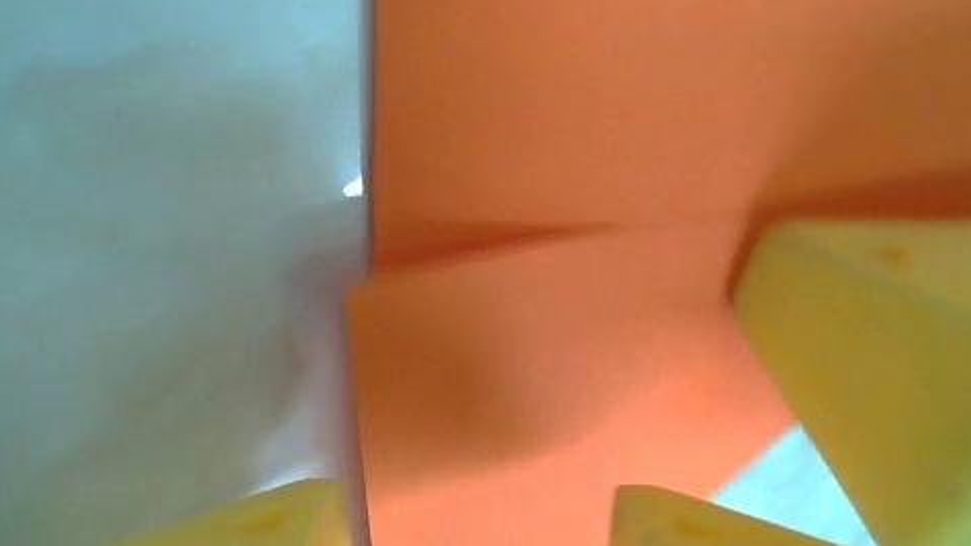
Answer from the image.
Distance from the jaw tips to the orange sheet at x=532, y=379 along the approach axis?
0.9in

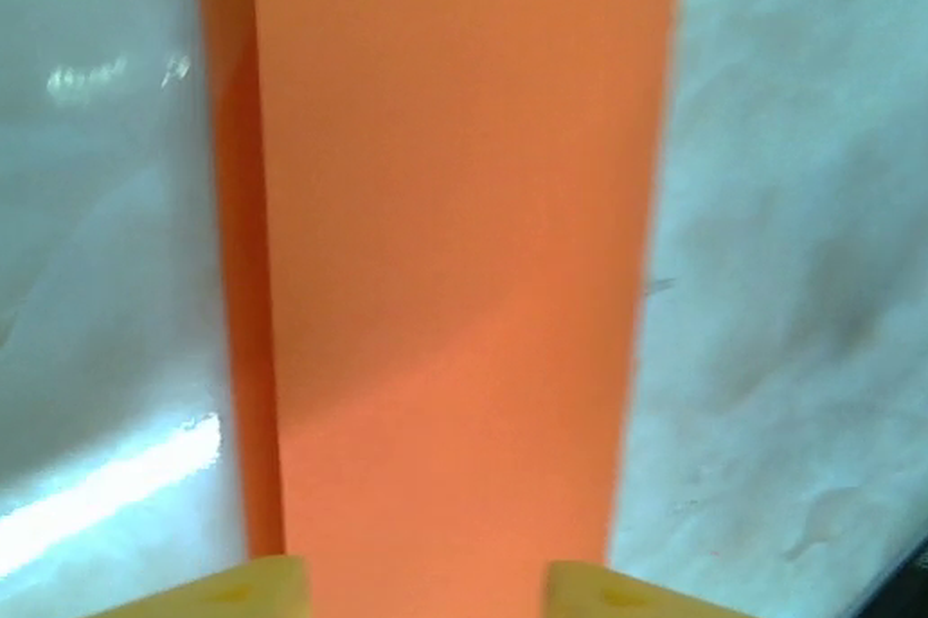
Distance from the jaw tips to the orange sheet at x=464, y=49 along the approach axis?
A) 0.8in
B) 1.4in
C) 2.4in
C)

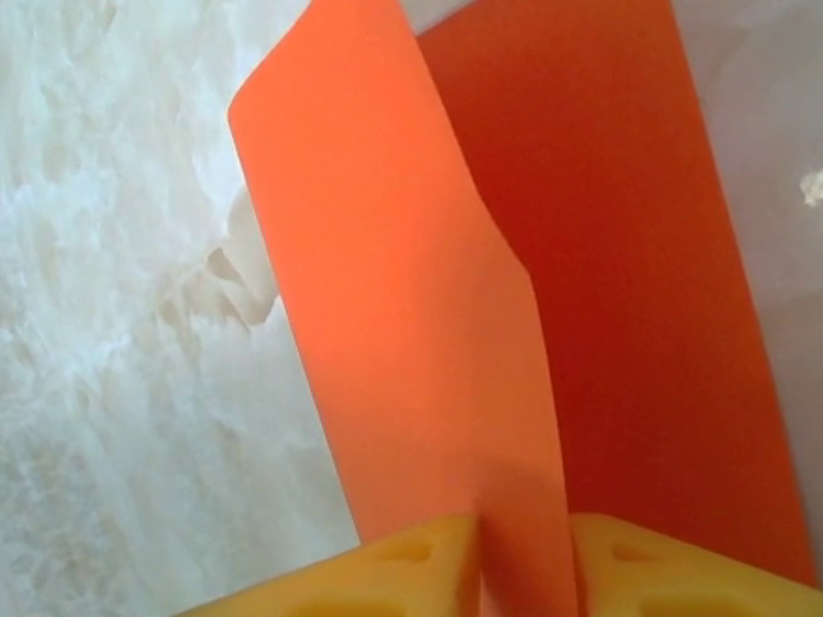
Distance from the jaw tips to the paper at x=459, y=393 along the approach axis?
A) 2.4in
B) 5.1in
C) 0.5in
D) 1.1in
D)

